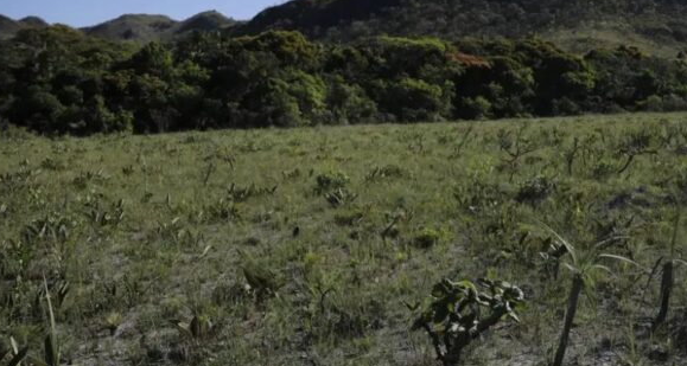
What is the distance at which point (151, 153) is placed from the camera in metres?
14.7

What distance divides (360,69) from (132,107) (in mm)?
13956

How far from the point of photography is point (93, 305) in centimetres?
509

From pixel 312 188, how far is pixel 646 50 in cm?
6220

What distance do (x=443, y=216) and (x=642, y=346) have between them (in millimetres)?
3877

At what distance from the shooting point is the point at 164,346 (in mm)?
4333

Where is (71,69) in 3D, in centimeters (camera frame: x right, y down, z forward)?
(-1508, -637, 3168)

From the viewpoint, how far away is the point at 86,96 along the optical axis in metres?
31.0

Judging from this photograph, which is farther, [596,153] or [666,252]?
[596,153]

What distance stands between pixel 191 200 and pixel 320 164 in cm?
389

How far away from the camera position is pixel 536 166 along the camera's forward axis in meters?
10.6

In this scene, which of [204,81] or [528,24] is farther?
[528,24]

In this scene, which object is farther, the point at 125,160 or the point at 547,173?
the point at 125,160

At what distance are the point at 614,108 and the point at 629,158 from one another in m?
23.7

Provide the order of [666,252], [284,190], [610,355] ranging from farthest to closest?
[284,190] → [666,252] → [610,355]

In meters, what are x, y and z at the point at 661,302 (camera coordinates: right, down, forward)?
(2.76, 1.04, 4.15)

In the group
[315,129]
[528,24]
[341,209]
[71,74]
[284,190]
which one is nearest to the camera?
[341,209]

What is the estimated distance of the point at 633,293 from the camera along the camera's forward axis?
15.0ft

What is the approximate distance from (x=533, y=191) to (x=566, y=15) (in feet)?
260

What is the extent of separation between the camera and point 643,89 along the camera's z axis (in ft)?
106

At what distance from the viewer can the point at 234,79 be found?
30.9 metres

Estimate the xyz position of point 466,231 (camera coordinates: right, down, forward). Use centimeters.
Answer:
(164, 64, 669)

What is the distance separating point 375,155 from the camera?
515 inches
